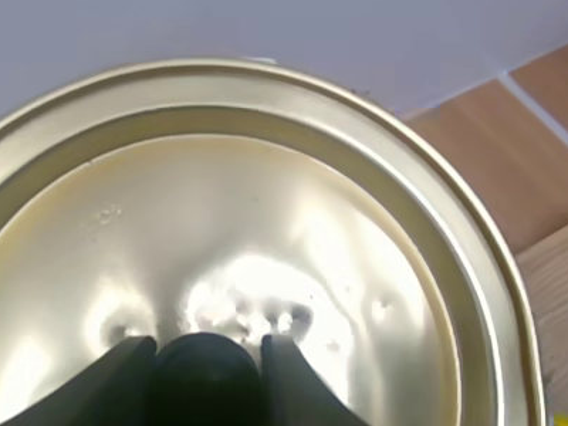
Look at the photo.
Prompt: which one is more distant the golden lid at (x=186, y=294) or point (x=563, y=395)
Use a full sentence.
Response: Seen from the camera, of the golden lid at (x=186, y=294) and point (x=563, y=395) the further one is point (x=563, y=395).

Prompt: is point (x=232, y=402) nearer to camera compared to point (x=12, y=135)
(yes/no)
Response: yes

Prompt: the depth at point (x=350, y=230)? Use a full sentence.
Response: Seen from the camera, point (x=350, y=230) lies at a depth of 148 millimetres.

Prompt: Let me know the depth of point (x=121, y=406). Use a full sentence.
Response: From the viewpoint of this photo, point (x=121, y=406) is 99 millimetres away.

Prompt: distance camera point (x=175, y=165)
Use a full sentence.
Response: The camera is separated from point (x=175, y=165) by 145 millimetres.

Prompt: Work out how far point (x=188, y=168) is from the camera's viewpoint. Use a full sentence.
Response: The distance between the lens and point (x=188, y=168) is 146 millimetres.

